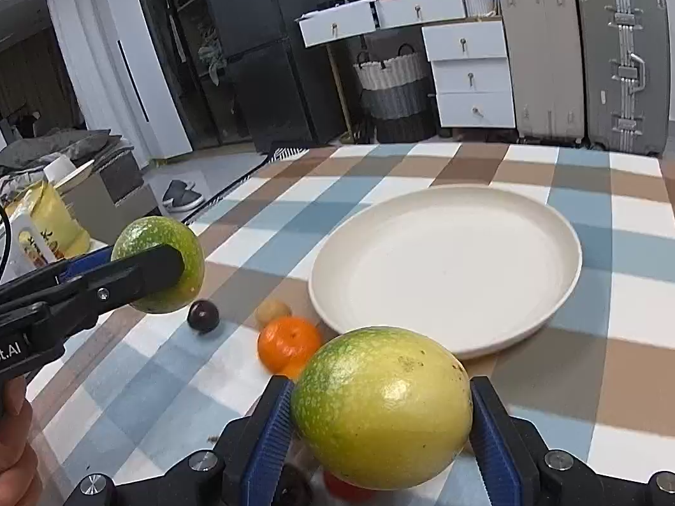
Checking: how far is the green fruit at [380, 405] from my camera right now (cm)? A rough figure will do. Leave out the unit.

10

How wide is the green fruit at [380, 405] from the gripper's point of view (cm)? A rough figure will do. Leave out the unit.

5

